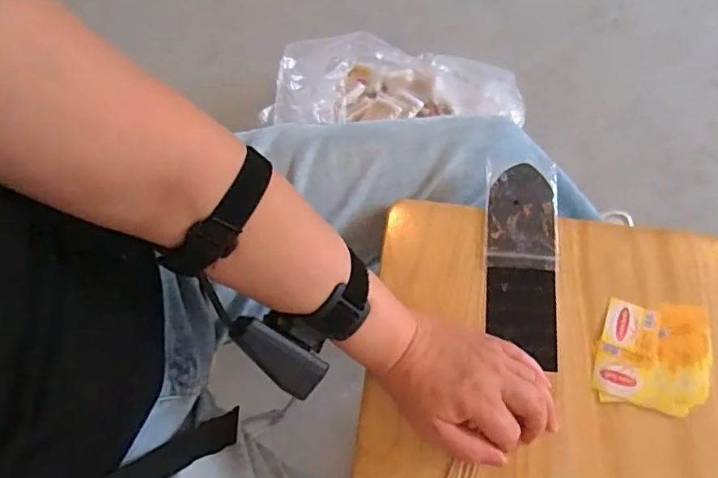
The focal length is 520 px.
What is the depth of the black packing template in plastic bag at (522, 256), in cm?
46.3
